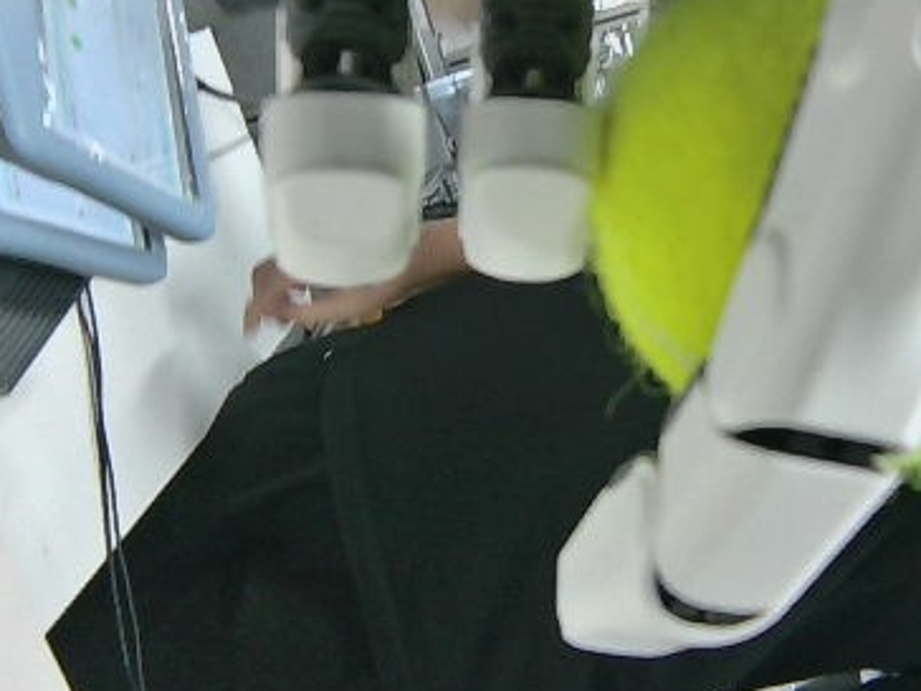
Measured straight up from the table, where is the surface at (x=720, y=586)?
38.4 centimeters

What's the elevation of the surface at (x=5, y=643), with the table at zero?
0.0 centimeters

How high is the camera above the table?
39.2 centimeters

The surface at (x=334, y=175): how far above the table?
34.8 centimeters

